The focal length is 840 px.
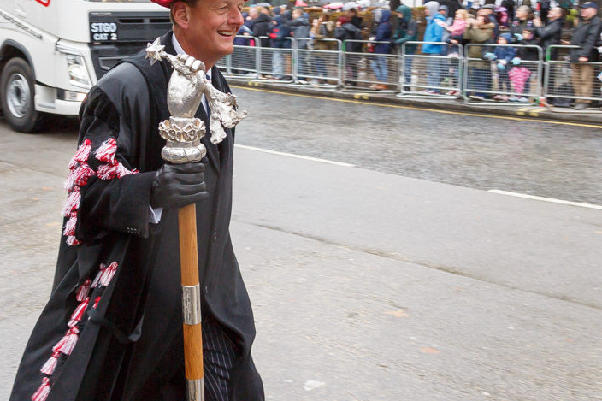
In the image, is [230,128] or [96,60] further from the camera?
[96,60]

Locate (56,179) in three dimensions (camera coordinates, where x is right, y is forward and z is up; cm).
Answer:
(-252, 857, 22)

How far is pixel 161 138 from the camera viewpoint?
2.56 metres

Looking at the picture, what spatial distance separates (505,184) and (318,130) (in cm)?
387

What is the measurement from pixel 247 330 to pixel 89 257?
2.00ft

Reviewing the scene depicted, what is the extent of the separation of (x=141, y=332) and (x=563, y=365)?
2628mm

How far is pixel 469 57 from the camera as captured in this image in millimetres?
14619

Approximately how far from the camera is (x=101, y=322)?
2.45 metres

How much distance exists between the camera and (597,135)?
1196 centimetres

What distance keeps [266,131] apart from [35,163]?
3572mm

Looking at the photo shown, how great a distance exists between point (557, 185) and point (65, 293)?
713 cm

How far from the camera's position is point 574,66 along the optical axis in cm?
1361

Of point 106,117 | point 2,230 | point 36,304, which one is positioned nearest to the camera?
point 106,117

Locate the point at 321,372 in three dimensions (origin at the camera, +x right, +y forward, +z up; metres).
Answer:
(0.10, 4.25, -0.87)

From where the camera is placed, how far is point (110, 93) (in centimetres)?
244

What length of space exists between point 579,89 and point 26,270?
10.4 meters

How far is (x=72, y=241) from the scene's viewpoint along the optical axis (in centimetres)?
247

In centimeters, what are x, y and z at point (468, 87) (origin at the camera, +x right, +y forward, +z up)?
(293, 1474, 198)

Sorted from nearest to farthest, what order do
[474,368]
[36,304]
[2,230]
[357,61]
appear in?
1. [474,368]
2. [36,304]
3. [2,230]
4. [357,61]

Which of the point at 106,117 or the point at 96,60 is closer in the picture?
the point at 106,117

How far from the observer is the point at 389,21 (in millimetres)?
15824

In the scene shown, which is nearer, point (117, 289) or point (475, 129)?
point (117, 289)

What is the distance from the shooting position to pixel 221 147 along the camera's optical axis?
2.70m
